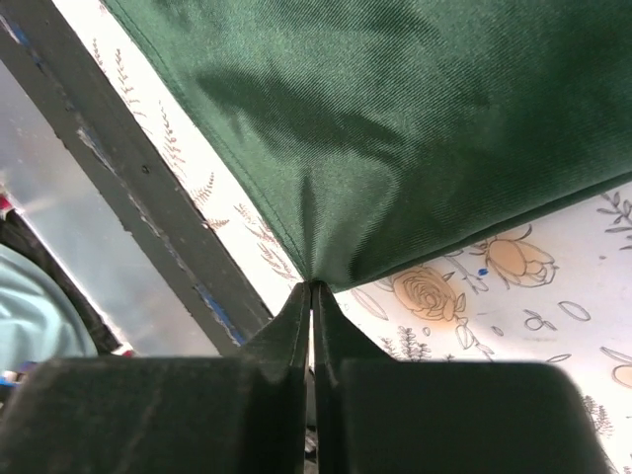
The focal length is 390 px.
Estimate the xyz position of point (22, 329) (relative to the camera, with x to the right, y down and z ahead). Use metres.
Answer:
(-0.630, 0.188, 0.821)

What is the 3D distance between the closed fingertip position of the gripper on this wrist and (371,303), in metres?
0.033

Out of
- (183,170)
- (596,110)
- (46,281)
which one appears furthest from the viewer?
(46,281)

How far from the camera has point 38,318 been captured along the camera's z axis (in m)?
0.836

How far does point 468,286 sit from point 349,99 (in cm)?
7.3

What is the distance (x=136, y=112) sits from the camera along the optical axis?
0.203m

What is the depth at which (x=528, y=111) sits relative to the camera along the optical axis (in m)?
0.085

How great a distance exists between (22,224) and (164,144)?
0.790 meters

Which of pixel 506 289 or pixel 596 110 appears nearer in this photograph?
pixel 596 110

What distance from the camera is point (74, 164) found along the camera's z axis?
310 millimetres

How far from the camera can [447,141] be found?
3.96 inches

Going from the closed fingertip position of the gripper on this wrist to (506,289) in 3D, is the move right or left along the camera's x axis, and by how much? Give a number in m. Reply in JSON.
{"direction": "right", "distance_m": 0.061}

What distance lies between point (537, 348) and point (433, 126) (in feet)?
0.269

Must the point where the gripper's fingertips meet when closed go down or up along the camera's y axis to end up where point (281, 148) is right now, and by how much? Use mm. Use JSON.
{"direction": "up", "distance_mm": 53}

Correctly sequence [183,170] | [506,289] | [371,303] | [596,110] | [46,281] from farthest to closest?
[46,281] → [183,170] → [371,303] → [506,289] → [596,110]

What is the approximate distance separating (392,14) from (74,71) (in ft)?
0.690

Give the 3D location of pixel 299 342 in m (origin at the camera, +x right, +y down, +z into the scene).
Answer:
(-0.004, 0.024, 0.091)

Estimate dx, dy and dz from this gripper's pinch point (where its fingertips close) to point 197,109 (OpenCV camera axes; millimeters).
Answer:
(-47, -74, 10)

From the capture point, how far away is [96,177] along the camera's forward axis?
29.5 centimetres

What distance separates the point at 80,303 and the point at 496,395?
99.7cm

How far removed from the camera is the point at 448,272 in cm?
13.2

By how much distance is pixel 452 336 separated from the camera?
149 millimetres

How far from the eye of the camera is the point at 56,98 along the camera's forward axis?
0.260 m

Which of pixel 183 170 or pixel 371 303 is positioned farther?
pixel 183 170

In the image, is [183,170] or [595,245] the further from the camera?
[183,170]

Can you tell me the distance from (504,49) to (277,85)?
69 millimetres

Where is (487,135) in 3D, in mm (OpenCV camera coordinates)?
(41, -26, 94)
